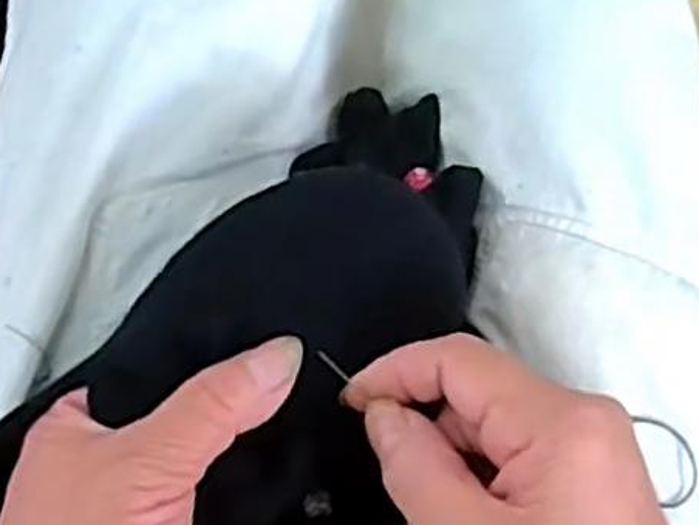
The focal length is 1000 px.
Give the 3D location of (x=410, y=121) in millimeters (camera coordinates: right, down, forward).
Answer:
(25, -58, 412)

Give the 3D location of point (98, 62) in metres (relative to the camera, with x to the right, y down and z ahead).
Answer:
(-0.089, -0.073, 0.383)

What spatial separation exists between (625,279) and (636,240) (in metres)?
0.02

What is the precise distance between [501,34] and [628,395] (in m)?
0.15

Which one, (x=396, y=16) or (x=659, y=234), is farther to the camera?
(x=396, y=16)

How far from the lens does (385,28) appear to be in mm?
449

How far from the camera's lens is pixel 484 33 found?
0.39 meters

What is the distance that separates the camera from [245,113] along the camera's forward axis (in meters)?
0.39

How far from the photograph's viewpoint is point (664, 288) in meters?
0.37

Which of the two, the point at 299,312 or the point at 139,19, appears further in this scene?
the point at 139,19

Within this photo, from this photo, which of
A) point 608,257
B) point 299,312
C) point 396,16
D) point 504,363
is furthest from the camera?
point 396,16

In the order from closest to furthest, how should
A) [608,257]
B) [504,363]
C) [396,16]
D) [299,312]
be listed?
[504,363]
[299,312]
[608,257]
[396,16]

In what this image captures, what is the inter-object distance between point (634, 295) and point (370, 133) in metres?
0.13

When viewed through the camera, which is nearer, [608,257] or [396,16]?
[608,257]

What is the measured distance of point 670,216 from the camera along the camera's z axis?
1.263 feet

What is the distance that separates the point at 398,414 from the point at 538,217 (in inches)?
4.03

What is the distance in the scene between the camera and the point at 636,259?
371 millimetres

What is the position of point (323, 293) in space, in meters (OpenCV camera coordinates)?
(-0.007, 0.010, 0.331)

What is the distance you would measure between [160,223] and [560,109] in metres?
0.15

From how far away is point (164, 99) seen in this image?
381 millimetres

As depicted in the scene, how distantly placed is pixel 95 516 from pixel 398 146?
7.30 inches

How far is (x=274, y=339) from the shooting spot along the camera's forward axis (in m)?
0.33

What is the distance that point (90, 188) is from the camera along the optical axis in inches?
14.95
